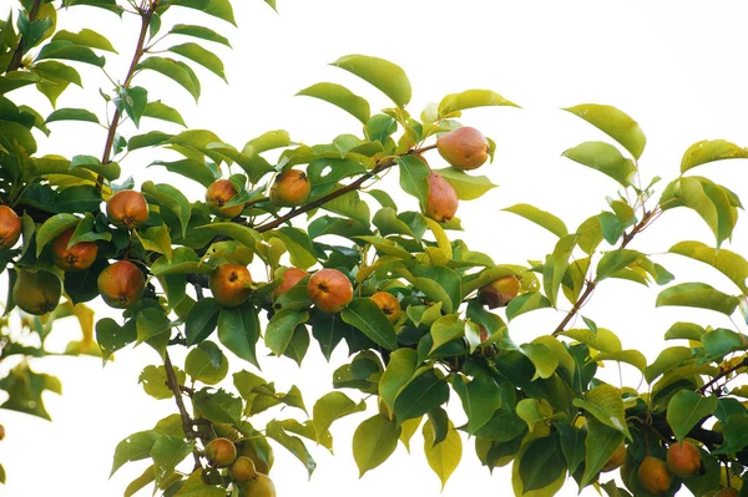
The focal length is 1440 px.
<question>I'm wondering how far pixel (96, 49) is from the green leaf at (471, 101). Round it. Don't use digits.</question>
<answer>forty-eight centimetres</answer>
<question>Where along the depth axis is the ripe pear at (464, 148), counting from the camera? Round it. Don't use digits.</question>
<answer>one hundred fifty-seven centimetres</answer>
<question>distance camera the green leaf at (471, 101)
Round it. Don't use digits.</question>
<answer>one hundred fifty-eight centimetres</answer>
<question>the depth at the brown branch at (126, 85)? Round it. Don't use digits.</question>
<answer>one hundred sixty-six centimetres</answer>
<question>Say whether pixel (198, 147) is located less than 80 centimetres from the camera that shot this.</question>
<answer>no</answer>
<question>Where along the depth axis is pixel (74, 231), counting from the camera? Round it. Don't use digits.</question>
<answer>one hundred fifty-eight centimetres</answer>
